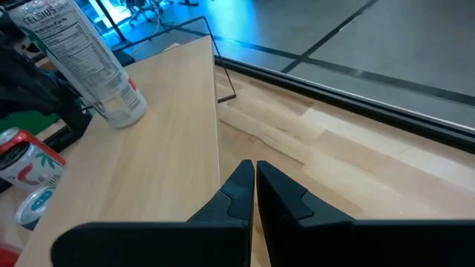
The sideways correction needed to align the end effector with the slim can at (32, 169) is 0.293 metres left.
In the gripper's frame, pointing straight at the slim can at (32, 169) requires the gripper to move down.
